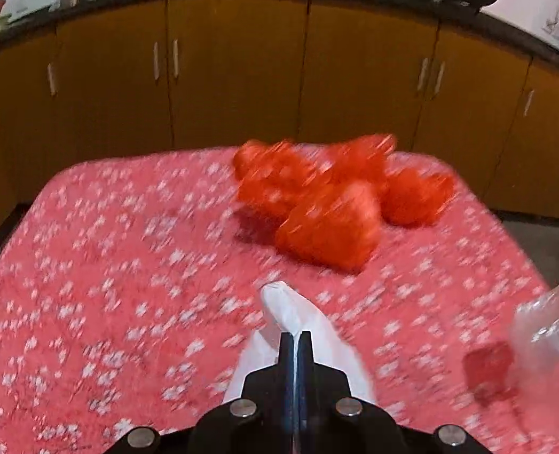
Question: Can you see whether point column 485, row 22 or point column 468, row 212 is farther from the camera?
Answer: point column 485, row 22

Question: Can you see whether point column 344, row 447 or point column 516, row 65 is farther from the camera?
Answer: point column 516, row 65

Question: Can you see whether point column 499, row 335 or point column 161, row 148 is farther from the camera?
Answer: point column 161, row 148

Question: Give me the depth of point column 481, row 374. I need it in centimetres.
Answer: ~17.7cm

